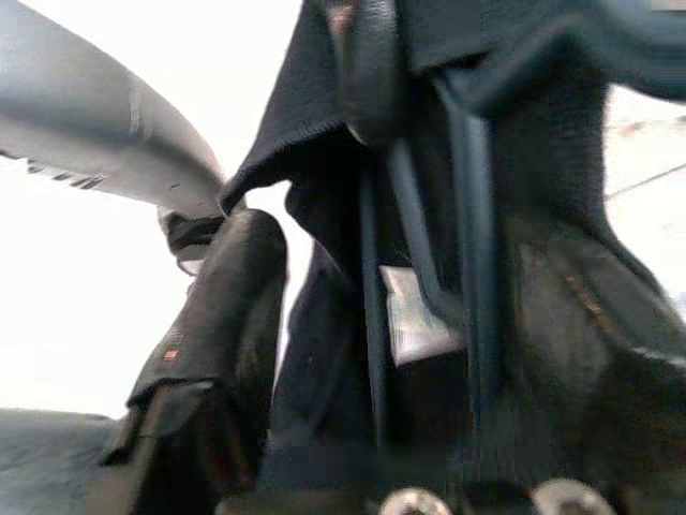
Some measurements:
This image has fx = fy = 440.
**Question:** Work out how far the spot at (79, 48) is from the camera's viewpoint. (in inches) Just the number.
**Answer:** 8.8

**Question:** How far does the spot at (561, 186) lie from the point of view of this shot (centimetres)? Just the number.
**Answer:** 7.9

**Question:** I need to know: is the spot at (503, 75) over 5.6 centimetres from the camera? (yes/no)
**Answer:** Yes.

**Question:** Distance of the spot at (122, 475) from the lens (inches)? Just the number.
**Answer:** 2.4

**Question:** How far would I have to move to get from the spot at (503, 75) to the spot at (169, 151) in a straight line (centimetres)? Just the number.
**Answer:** 26.6

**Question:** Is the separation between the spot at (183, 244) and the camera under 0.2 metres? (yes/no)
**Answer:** No.

